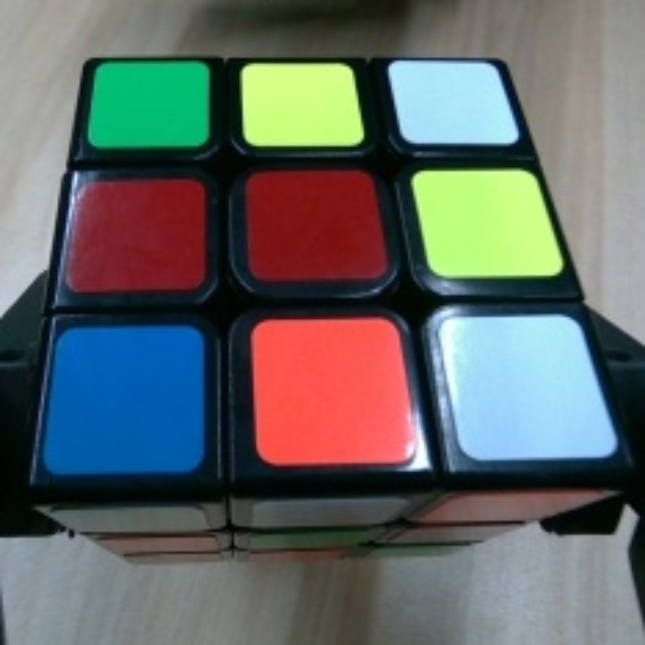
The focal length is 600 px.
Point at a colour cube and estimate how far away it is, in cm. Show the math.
Pixel: (323, 390)
Edges: (45, 310), (585, 310)
Size in pixels = 585 - 45 = 540 px
Actual size ≈ 6.0 cm
Distance = focal length * actual size / size in pixels = 600 * 6.0 / 540 = 6.7 cm
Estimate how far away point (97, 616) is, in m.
0.133
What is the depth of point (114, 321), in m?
0.065
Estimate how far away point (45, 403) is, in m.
0.060
